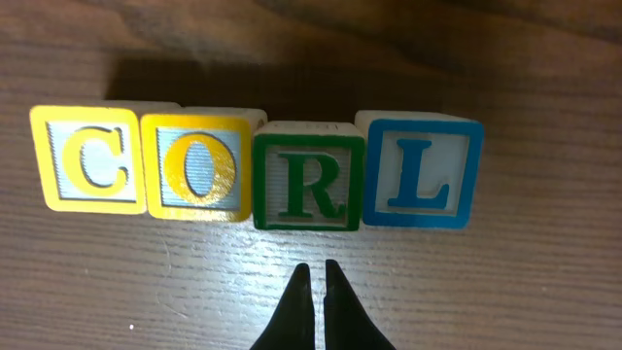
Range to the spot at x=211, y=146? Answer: 3.3 in
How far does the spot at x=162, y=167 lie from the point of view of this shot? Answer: 3.4 in
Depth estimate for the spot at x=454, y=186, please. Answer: 3.3 in
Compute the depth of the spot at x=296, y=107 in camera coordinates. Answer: 4.3 in
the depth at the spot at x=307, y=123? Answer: 4.0 in
